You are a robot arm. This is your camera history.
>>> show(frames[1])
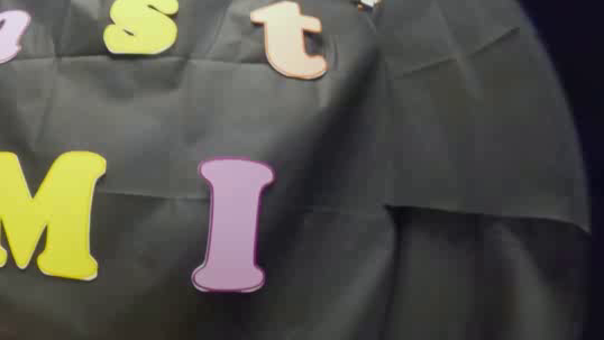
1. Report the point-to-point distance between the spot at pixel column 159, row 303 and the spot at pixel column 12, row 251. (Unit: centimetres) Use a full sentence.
As the crow flies, the spot at pixel column 159, row 303 to the spot at pixel column 12, row 251 is 37.8cm.
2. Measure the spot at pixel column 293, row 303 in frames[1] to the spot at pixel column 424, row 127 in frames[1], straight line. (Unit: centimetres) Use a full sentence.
The Euclidean distance from the spot at pixel column 293, row 303 in frames[1] to the spot at pixel column 424, row 127 in frames[1] measures 61.2cm.
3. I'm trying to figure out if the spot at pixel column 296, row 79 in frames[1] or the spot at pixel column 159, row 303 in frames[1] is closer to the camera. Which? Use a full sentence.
Of the spot at pixel column 296, row 79 in frames[1] and the spot at pixel column 159, row 303 in frames[1], nearest the camera position is the spot at pixel column 159, row 303 in frames[1].
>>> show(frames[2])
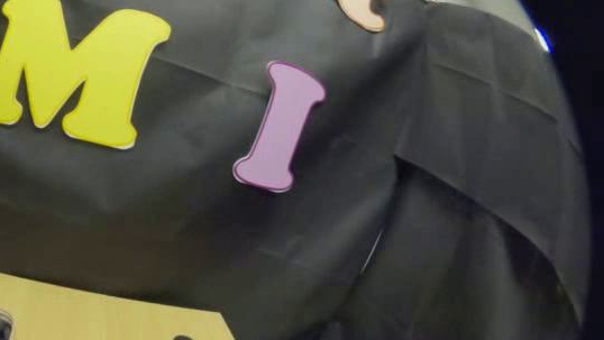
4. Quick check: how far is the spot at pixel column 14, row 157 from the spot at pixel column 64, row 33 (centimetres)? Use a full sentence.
In the real scene, the spot at pixel column 14, row 157 and the spot at pixel column 64, row 33 are separated by 31.9cm, point to point.
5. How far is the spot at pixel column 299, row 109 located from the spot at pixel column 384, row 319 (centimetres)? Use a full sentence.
The spot at pixel column 384, row 319 lies at a distance from the spot at pixel column 299, row 109 of about 69.4cm.
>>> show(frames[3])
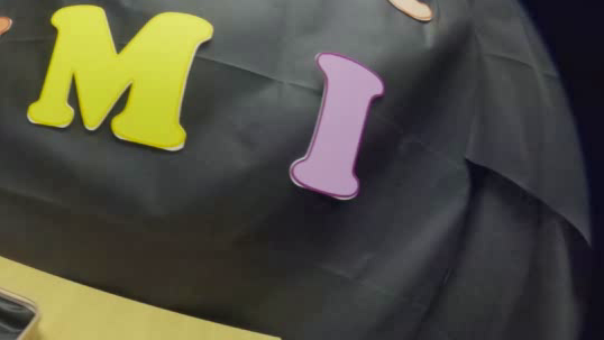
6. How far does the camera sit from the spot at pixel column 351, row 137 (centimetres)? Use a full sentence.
Along the camera's viewing axis, the spot at pixel column 351, row 137 is 79.4cm out.
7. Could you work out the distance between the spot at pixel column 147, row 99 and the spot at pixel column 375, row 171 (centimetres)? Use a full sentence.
Taking depth into account, the spot at pixel column 147, row 99 and the spot at pixel column 375, row 171 are 50.7cm apart.
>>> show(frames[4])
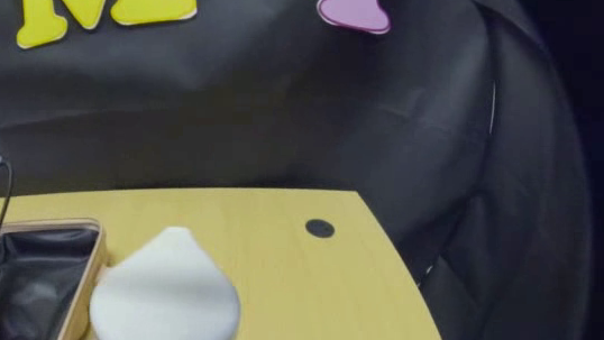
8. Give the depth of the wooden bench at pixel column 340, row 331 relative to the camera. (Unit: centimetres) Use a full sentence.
The distance from the camera to the wooden bench at pixel column 340, row 331 is 45.8cm.
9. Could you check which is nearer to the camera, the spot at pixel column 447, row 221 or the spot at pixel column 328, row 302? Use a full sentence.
Measured from the camera, the closer of the spot at pixel column 447, row 221 and the spot at pixel column 328, row 302 is the spot at pixel column 328, row 302.
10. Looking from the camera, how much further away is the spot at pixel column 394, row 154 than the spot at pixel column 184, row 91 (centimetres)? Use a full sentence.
The spot at pixel column 394, row 154 sits deeper in the scene than the spot at pixel column 184, row 91, by 19.5cm.
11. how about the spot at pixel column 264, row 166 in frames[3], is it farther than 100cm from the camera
No
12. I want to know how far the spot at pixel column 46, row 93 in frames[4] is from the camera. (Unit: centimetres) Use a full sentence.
The depth of the spot at pixel column 46, row 93 in frames[4] is 61.1cm.
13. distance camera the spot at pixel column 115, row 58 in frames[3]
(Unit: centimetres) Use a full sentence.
From the lens, the spot at pixel column 115, row 58 in frames[3] is about 68.8cm away.
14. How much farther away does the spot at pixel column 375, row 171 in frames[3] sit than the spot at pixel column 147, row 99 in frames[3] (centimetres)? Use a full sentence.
Depth-wise, the spot at pixel column 375, row 171 in frames[3] exceeds the spot at pixel column 147, row 99 in frames[3] by 12.7cm.
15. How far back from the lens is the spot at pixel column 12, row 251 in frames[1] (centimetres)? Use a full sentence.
The range from the camera to the spot at pixel column 12, row 251 in frames[1] is 62.4cm.
